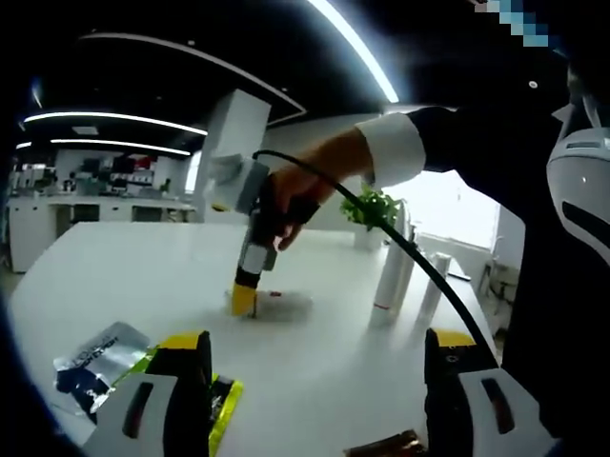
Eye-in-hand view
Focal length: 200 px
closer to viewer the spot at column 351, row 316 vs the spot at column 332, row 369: spot at column 332, row 369
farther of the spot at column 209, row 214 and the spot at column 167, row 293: spot at column 209, row 214
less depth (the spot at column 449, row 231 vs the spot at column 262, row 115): spot at column 449, row 231
